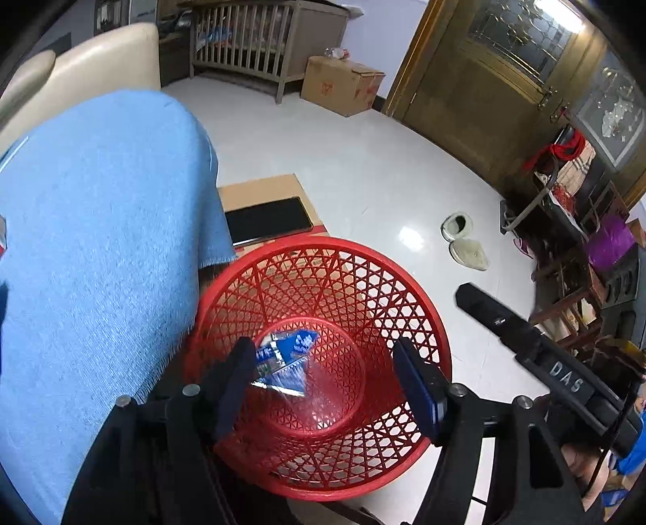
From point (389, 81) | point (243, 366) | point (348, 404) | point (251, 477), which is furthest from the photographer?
point (389, 81)

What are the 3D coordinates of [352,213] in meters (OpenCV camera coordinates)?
(0.136, -0.284, 1.074)

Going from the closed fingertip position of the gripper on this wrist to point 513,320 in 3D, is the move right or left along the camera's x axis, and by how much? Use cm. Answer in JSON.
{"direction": "right", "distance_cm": 11.0}

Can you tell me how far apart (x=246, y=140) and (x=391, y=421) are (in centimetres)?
142.6

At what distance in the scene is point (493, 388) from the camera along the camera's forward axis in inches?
30.80

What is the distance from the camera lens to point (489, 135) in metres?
1.378

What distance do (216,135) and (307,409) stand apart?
4.818 feet

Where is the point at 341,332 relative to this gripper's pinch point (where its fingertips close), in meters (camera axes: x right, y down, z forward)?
(0.028, 0.044, 0.212)

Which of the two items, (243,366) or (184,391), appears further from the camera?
(243,366)

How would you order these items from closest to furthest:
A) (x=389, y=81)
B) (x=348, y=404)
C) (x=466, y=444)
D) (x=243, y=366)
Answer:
(x=466, y=444) → (x=243, y=366) → (x=348, y=404) → (x=389, y=81)

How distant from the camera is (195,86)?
1517 millimetres

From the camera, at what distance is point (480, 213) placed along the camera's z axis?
4.435ft

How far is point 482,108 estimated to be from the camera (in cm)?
126.1

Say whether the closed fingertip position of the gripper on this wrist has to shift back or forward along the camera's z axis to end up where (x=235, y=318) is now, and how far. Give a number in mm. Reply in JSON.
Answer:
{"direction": "forward", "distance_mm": 109}

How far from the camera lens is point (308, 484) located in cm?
14.7

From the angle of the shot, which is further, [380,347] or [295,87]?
[295,87]

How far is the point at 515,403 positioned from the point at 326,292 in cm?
25.3

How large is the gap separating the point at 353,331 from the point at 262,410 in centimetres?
16.2

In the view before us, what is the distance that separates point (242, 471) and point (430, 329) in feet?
0.731

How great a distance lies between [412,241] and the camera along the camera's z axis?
42.10 inches

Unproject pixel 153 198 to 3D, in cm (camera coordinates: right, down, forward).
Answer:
(-14.6, -6.7, 17.0)

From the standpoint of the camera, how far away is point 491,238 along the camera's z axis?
4.119 ft

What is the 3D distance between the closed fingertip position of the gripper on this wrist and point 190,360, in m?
0.110

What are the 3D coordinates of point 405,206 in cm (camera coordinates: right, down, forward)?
(42.8, -36.1, 118.2)

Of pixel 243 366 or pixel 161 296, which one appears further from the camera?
pixel 161 296

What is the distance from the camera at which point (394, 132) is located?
1601 millimetres

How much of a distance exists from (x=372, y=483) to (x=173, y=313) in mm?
198
